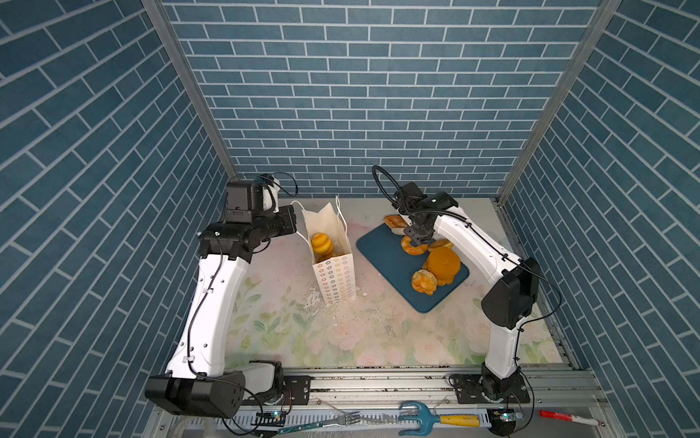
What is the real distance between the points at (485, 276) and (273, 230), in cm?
45.6
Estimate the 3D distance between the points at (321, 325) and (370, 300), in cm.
18.4
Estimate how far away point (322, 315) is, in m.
0.900
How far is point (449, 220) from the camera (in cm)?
58.5
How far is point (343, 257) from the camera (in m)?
0.730
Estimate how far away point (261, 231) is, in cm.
55.4
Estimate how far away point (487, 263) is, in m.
0.523
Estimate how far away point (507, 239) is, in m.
1.112
